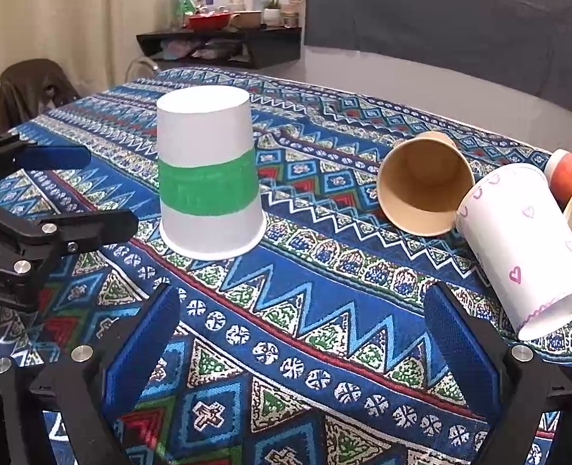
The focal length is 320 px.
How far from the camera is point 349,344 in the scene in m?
0.152

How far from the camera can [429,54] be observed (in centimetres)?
89.6

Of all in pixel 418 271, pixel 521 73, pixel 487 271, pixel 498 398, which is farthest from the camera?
pixel 521 73

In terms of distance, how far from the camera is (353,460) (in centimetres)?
10.6

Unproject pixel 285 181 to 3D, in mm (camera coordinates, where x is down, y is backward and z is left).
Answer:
(-44, -272, 0)

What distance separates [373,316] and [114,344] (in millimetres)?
131

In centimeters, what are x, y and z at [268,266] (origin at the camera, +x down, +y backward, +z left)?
(2.1, -19.3, 1.0)

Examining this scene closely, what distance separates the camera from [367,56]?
1.022 m

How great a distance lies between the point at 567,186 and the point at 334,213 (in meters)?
0.254

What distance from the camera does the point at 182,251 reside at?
196 millimetres

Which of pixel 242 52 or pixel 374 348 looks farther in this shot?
pixel 242 52

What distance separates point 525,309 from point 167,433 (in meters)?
0.178

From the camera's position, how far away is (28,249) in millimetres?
97

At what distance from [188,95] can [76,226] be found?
3.75 inches

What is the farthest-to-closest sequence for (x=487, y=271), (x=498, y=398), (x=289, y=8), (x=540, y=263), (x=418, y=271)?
(x=289, y=8), (x=418, y=271), (x=487, y=271), (x=540, y=263), (x=498, y=398)

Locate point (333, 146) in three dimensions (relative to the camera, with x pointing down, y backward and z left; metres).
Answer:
(-0.091, -0.331, -0.051)

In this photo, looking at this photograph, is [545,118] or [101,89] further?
[101,89]

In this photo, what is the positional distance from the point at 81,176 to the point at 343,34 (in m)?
1.094

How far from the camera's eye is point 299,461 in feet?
0.348

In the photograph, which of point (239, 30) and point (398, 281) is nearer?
point (398, 281)

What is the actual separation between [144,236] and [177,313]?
0.381 feet

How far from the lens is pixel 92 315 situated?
153 mm

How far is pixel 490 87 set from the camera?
0.841 meters
